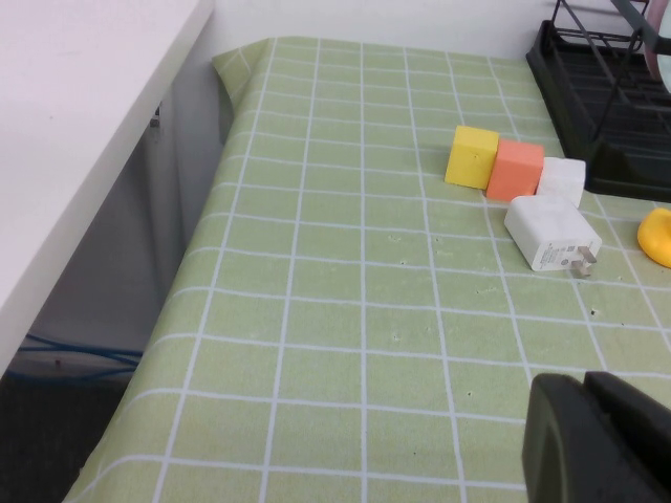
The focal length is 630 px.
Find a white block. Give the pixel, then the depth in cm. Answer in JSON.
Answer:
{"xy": [563, 178], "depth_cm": 49.6}

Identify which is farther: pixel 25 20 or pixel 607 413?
pixel 25 20

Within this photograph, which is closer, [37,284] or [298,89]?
[37,284]

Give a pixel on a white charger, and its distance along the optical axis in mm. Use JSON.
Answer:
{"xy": [550, 234], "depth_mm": 436}

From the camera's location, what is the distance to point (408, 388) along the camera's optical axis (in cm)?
35.5

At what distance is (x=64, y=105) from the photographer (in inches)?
20.93

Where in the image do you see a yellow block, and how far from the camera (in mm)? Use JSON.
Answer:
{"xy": [472, 156], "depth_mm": 508}

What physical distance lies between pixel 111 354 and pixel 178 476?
85.9 centimetres

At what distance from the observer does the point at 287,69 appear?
2.220 feet

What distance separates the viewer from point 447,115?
0.625m

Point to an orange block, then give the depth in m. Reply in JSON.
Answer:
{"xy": [516, 169], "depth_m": 0.494}

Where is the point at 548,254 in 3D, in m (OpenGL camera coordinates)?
(0.150, 0.005, -0.439)

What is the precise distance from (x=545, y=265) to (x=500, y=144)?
0.117m

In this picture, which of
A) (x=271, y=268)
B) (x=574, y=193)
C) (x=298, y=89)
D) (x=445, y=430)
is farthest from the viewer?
(x=298, y=89)

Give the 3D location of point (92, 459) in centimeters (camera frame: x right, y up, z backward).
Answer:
(-12.1, -10.1, -32.3)

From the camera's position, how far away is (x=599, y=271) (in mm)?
452

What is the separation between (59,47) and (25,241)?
1.048 ft

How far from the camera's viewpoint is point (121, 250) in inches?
37.44

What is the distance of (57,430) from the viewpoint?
1148 mm

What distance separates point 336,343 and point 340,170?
197 millimetres

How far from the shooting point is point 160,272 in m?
0.973
